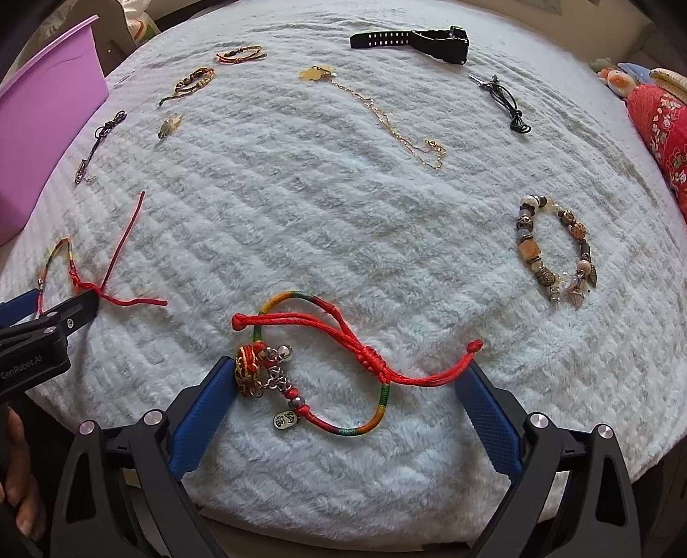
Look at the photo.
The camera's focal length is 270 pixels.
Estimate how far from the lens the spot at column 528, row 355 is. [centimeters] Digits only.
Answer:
10.2
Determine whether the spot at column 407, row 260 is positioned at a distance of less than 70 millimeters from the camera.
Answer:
No.
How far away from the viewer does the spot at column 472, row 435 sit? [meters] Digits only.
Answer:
0.090
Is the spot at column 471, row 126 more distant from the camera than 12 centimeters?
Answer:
Yes.
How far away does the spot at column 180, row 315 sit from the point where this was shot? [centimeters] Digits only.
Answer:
11.0
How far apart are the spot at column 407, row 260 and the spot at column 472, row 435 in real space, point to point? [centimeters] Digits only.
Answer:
8.2
